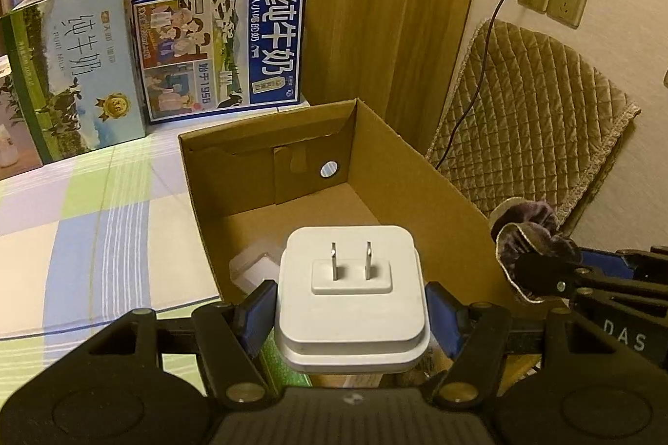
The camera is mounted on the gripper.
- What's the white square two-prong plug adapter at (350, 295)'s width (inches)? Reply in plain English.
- It measures about 2.1 inches.
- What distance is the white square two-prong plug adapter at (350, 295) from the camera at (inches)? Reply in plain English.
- It's roughly 5.0 inches from the lens.
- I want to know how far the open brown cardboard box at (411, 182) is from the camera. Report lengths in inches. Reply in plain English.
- About 14.6 inches from the camera.
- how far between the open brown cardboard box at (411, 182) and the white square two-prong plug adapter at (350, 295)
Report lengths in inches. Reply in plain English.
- About 10.1 inches, straight-line.
